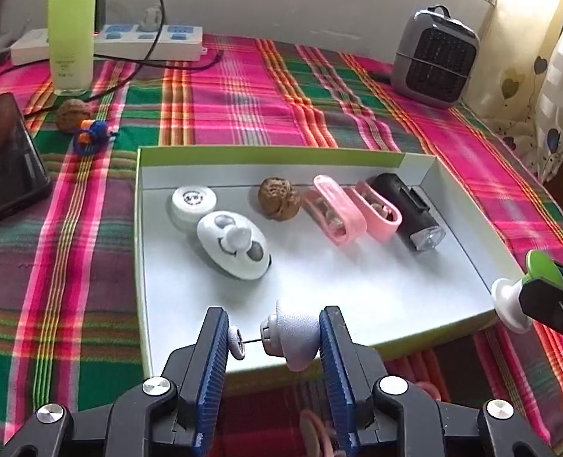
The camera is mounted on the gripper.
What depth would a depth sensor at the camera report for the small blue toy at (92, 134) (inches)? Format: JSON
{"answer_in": 9.2}

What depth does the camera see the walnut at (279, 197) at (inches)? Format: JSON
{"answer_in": 8.7}

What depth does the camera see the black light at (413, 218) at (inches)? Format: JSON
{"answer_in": 9.6}

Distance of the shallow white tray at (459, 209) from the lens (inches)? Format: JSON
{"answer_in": 10.4}

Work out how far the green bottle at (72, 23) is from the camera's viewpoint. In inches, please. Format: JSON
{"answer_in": 9.7}

